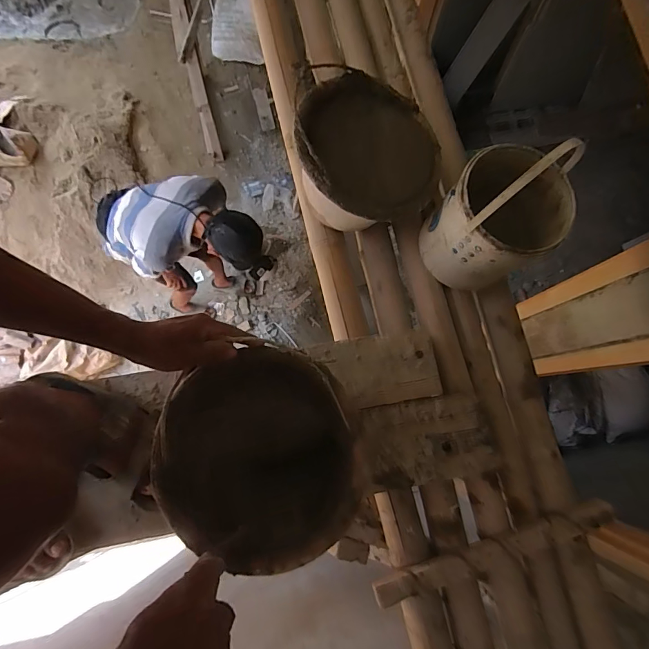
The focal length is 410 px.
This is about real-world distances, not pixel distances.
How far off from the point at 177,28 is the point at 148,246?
4.695 feet

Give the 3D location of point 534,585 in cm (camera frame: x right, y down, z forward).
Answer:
(38.6, 47.9, 74.6)

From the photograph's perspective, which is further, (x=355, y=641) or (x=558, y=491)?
(x=355, y=641)

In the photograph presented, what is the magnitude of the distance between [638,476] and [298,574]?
1.80 meters

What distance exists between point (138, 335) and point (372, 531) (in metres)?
0.55

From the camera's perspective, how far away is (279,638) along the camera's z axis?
1.08m

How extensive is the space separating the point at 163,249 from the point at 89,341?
1154 millimetres

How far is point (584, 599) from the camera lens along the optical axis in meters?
0.72

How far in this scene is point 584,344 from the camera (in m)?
0.97

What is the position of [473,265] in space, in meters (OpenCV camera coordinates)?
(0.246, -0.097, 0.671)

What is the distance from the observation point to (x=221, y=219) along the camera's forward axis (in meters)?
1.40

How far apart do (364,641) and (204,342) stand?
0.99m

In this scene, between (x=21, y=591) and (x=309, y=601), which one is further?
(x=21, y=591)

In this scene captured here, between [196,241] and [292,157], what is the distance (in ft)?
2.89

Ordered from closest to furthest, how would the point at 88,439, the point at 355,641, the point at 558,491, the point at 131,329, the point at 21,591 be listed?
the point at 131,329, the point at 88,439, the point at 558,491, the point at 355,641, the point at 21,591

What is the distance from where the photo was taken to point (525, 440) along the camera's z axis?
0.76 meters

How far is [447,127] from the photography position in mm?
1003

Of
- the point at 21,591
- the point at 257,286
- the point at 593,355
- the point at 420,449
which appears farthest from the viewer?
the point at 257,286

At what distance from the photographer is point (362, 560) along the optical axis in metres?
0.74

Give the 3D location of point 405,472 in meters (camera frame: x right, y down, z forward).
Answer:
(0.129, 0.236, 0.647)

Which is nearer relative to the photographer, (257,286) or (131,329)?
(131,329)

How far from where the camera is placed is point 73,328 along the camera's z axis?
41.3 centimetres

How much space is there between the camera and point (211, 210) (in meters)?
1.57
